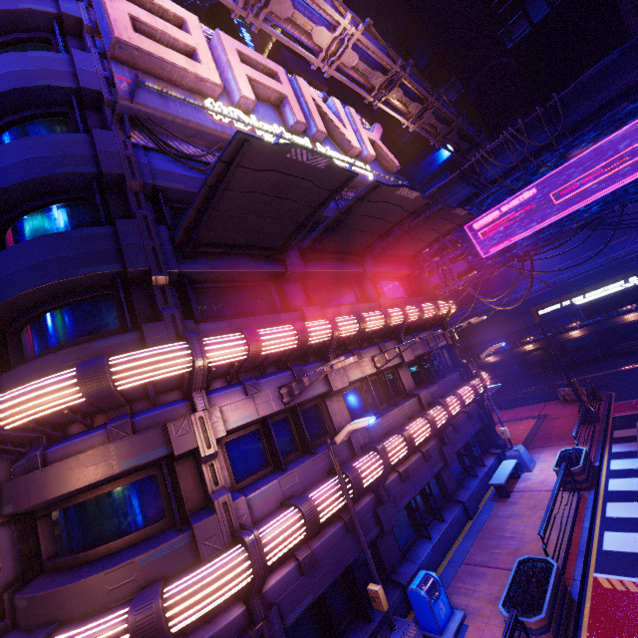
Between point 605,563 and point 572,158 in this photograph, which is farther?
point 572,158

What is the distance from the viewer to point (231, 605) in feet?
23.1

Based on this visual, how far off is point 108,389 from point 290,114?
42.4 ft

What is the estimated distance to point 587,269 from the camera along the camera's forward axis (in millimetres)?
34938

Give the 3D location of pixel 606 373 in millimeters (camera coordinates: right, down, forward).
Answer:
(24934, 4710, 27656)

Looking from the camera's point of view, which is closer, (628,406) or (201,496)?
(201,496)

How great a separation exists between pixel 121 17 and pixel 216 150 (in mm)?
4054

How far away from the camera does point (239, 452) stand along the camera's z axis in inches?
355

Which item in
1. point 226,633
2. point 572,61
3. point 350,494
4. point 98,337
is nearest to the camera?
point 226,633

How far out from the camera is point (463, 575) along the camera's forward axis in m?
10.4

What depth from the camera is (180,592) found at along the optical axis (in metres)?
6.02

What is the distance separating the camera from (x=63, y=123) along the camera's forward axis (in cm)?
964

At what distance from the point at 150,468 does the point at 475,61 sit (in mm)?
72167

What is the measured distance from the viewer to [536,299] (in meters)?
39.6

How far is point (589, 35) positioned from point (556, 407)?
235 ft

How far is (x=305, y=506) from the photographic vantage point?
792 cm

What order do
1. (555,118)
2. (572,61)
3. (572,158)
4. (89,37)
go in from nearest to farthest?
(89,37), (555,118), (572,158), (572,61)

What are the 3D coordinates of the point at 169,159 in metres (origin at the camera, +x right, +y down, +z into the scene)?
(-4.94, -5.27, 10.58)

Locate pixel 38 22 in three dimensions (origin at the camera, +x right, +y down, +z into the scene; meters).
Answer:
(-8.73, -9.22, 9.92)

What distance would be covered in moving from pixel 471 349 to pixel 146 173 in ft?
152

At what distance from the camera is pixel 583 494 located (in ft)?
40.0

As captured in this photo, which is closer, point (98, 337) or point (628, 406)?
point (98, 337)

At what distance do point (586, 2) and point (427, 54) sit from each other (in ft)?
86.7
